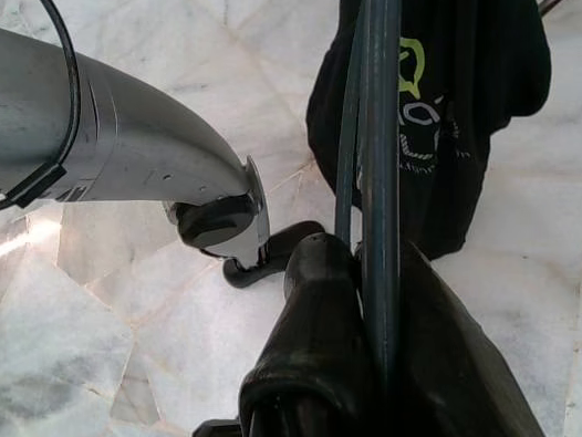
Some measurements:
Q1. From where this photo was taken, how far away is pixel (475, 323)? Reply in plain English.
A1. The depth of pixel (475, 323) is 6.6 centimetres.

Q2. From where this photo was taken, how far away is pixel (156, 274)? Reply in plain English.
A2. The depth of pixel (156, 274) is 81.8 centimetres.

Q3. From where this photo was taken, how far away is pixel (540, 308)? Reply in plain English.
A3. The depth of pixel (540, 308) is 66.0 centimetres.

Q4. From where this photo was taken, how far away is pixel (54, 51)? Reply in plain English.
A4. The depth of pixel (54, 51) is 24.7 centimetres.

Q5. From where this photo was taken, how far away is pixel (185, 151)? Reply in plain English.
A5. The depth of pixel (185, 151) is 32.2 centimetres.

